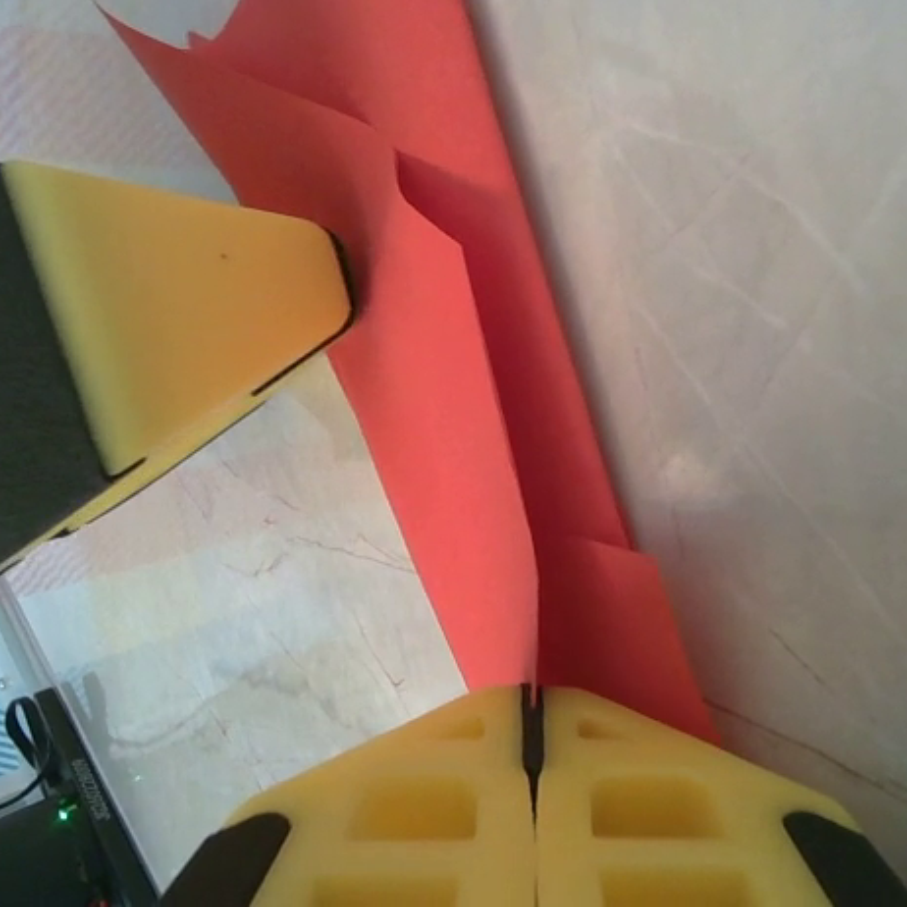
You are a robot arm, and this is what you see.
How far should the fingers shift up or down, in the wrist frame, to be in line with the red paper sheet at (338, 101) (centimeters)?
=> I'd say 6.7 centimetres up.
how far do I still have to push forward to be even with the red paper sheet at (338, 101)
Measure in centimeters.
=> Still 5.1 centimetres.
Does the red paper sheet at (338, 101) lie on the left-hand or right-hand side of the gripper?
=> Confirmed: left.
